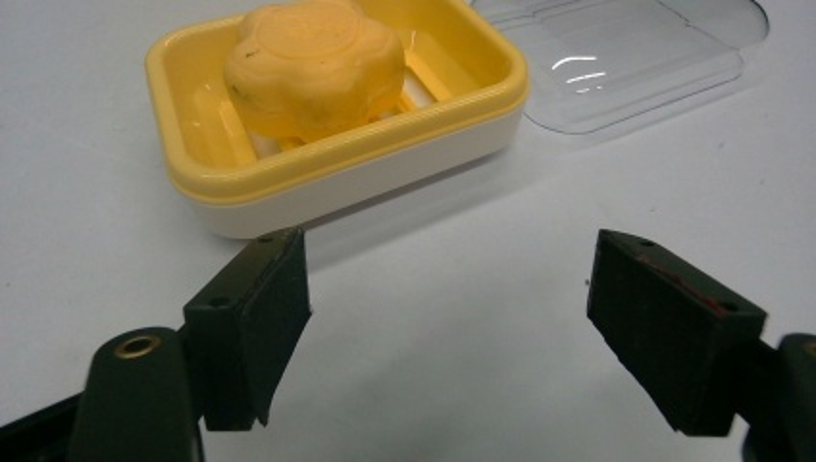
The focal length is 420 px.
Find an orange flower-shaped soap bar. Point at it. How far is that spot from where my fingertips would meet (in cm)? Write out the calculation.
Where the fingertips would meet: at (443, 259), depth ≈ 11.4 cm
Orange flower-shaped soap bar: at (316, 62), depth ≈ 13.6 cm
Ahead = object depth - fingertip depth = 13.6 - 11.4 = 2.2 cm
Right of the fingertips ≈ -3.9 cm
Down from the fingertips ≈ -6.3 cm
Total distance = √(ahead² + right² + down²) = √(2.2² + (-3.9)² + (-6.3)²) = 7.7 cm
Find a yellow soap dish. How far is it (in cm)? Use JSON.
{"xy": [258, 185], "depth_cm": 12.3}
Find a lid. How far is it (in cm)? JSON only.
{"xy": [624, 54], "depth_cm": 21.8}
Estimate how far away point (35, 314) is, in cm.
13.4
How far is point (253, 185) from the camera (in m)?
0.123
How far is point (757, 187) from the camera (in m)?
0.167
